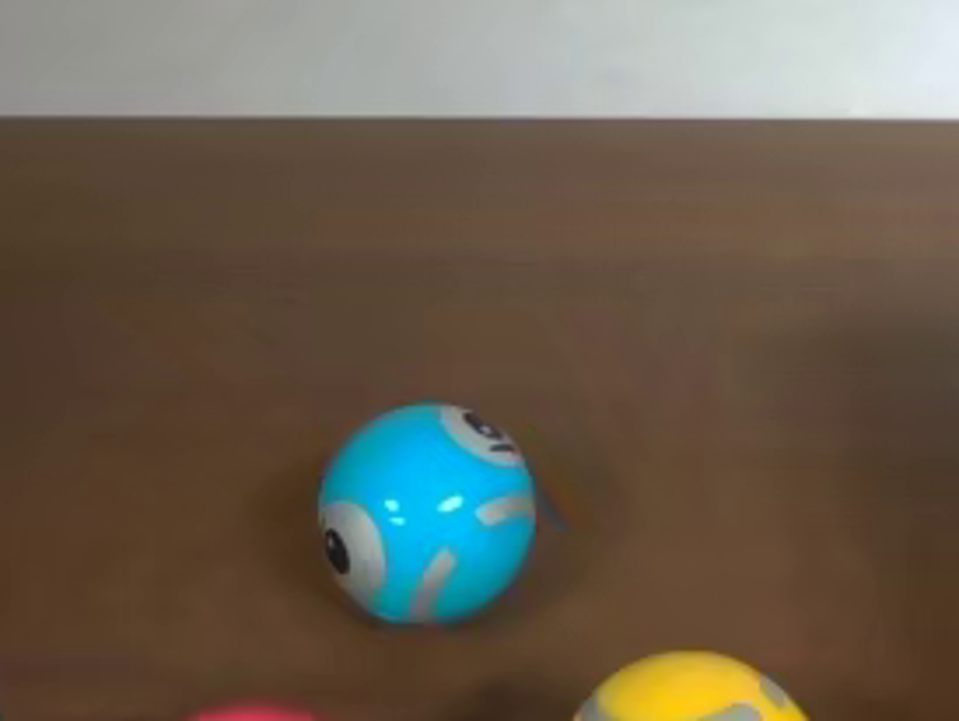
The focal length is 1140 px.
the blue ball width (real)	57 mm
